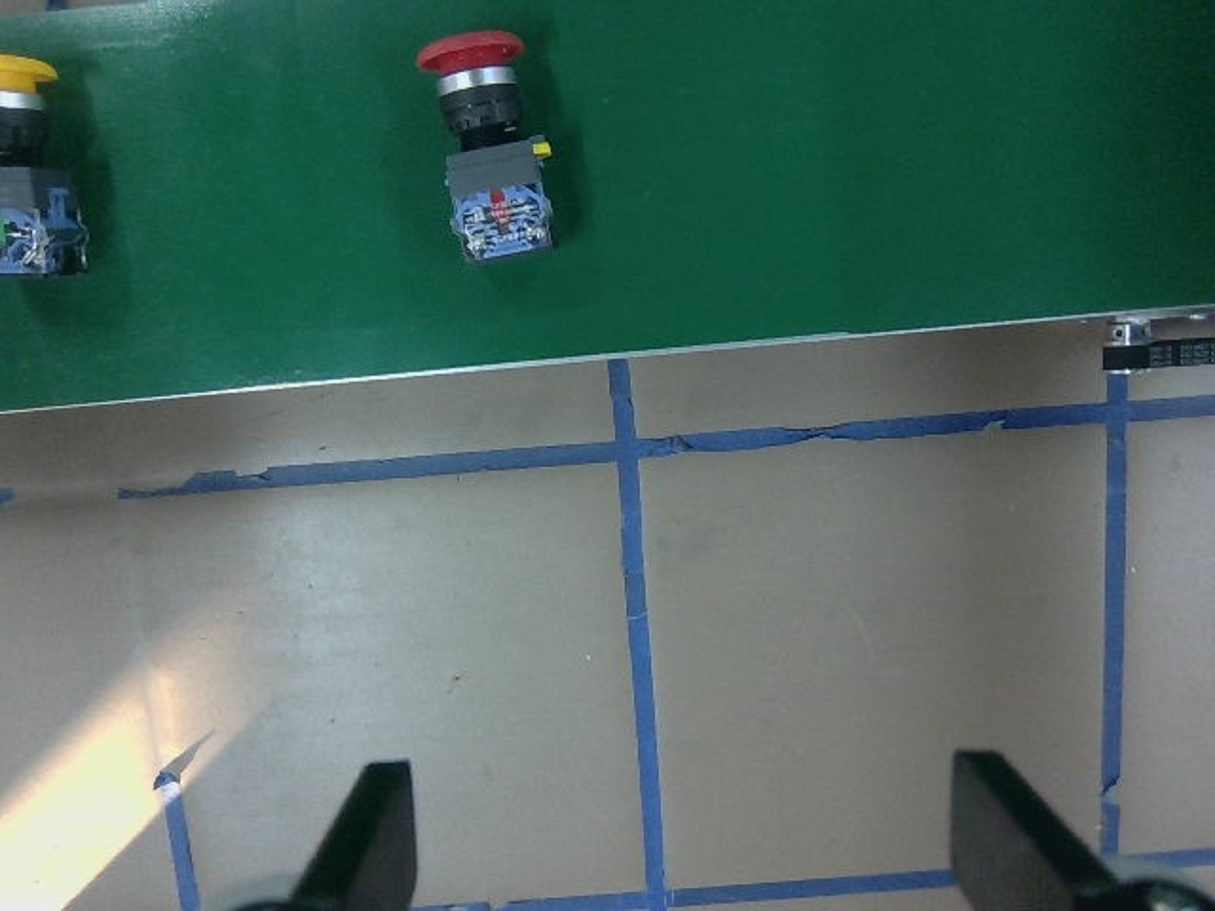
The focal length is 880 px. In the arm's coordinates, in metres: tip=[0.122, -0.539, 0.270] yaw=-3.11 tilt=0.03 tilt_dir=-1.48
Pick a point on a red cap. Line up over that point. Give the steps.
Red cap: pixel (448, 55)
Where the gripper would land: (638, 526)
Offset right in the picture ≈ -0.065 m
Offset up in the picture ≈ 0.187 m
Picture right, in the arm's axes = (cos(yaw), sin(yaw)) = (cos(-3.11), sin(-3.11)) = (-1.000, -0.032)
Picture up, in the arm's axes = (-sin(yaw), cos(yaw)) = (0.032, -1.000)
Move = offset right × picture right + offset up × picture up = -0.065 × (-1.000, -0.032) + 0.187 × (0.032, -1.000) = (0.071, -0.185) m
New position = tip + move = (0.122, -0.539) + (0.071, -0.185) = (0.193, -0.724) m
Length of the move = √(0.071² + (-0.185)²) = 0.198 m
Lined up before the move (within 0.02 m)? 0.198 ≥ 0.02, so no
